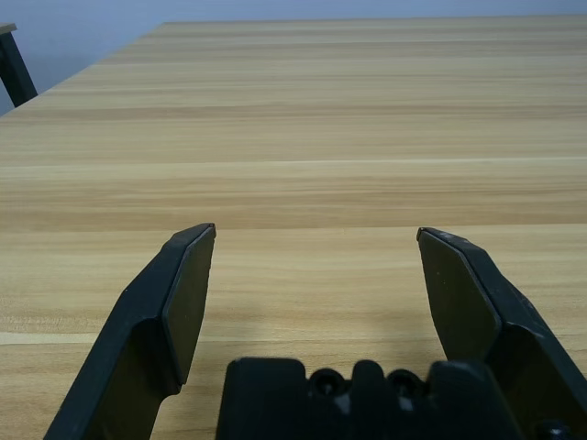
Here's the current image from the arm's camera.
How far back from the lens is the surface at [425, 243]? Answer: Approx. 4.6 inches
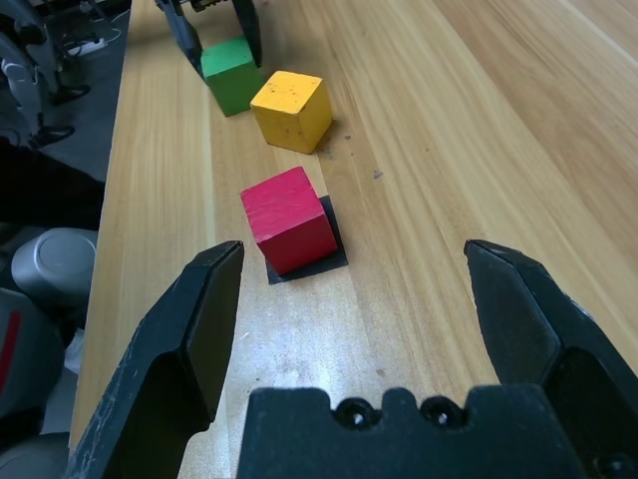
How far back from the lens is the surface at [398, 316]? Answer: Approx. 8.4 inches
